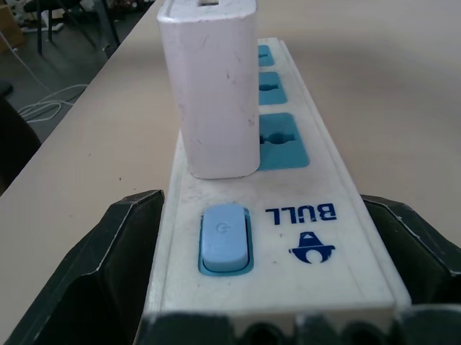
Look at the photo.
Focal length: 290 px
gripper aperture needed for the pale blue switch?
1.1 cm
Give me the depth of the pale blue switch.
(A) 14.7 cm (B) 6.8 cm
(B) 6.8 cm
